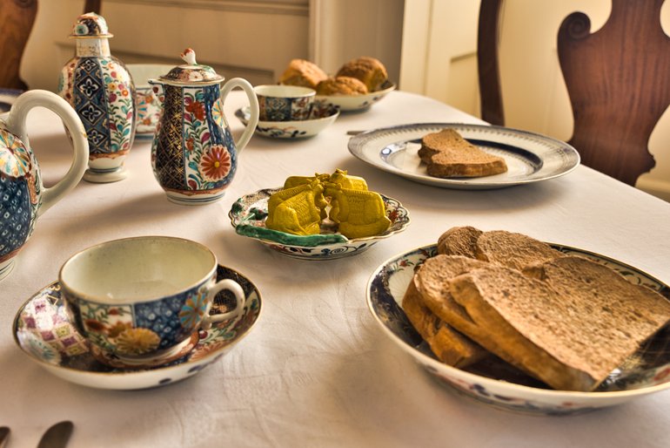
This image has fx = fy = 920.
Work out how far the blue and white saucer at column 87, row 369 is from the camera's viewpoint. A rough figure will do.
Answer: 0.52 meters
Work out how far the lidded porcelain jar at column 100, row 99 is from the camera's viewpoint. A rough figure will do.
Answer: 0.78 meters
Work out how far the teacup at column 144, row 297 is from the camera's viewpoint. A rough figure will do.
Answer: 0.50 meters
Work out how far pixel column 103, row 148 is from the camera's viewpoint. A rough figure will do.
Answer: 0.79 meters
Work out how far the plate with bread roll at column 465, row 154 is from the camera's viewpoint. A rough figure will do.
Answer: 0.84 meters
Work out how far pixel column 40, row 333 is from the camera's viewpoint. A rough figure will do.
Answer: 0.54 meters
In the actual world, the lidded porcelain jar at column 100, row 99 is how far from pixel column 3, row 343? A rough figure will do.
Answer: 0.29 meters
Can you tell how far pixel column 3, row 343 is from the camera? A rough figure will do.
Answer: 0.55 meters
